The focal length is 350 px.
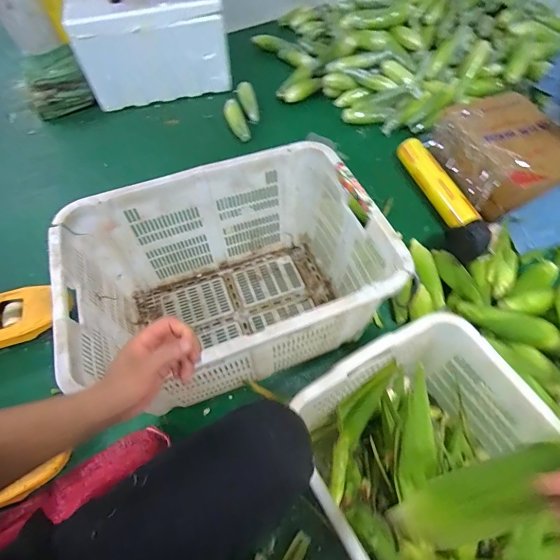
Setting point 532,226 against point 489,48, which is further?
point 489,48

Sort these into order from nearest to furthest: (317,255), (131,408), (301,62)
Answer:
(131,408)
(317,255)
(301,62)

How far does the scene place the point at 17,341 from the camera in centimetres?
94.7

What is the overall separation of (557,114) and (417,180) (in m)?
0.64

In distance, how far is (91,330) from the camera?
0.72 m

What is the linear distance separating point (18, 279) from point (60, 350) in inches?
29.82

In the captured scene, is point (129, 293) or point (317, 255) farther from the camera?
point (317, 255)

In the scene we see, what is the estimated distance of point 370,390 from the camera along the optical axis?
77.4cm

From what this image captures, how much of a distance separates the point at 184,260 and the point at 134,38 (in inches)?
37.35

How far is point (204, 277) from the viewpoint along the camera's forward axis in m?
1.09

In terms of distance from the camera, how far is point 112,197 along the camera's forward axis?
80.5 centimetres

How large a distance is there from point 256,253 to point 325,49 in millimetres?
1017

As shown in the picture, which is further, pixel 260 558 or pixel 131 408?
pixel 260 558

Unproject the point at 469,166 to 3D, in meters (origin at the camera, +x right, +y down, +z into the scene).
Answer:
(0.631, -0.376, 1.148)

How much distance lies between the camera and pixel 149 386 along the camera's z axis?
386mm

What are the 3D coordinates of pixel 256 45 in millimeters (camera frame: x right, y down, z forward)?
(-121, -1206, 1779)

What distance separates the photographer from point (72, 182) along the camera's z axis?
4.523ft

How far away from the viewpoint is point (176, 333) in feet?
1.33

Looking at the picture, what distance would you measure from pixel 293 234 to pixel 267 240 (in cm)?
8.7

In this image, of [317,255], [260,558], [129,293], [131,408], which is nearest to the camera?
[131,408]

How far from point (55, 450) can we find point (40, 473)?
51.0 centimetres

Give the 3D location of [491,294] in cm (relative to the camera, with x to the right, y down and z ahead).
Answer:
(60.6, 4.2, 98.9)

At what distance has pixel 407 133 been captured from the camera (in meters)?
1.43
